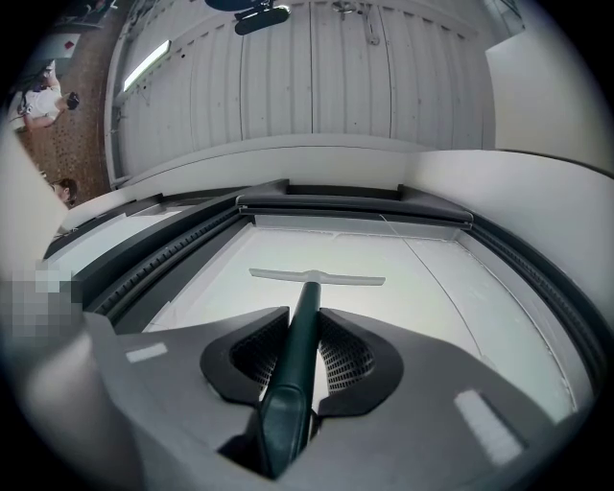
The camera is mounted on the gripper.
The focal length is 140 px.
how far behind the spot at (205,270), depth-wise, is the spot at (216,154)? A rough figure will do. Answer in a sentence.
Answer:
The camera's distance to the spot at (216,154) is greater than its distance to the spot at (205,270) by 82 cm.
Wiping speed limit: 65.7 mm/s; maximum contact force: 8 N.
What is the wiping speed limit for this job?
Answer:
The wiping speed limit is 65.7 mm/s.
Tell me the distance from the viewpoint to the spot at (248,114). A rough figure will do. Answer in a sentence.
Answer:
Seen from the camera, the spot at (248,114) lies at a depth of 107 cm.
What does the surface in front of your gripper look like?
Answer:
A smooth, pale panel with dark edging
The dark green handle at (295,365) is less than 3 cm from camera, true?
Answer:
no
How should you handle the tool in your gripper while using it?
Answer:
Hold it firmly by its handle and keep its wide blade flat against the surface with light, even pressure.
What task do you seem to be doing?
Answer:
You seem to be wiping a smooth, pale panel with a squeegee-like tool.
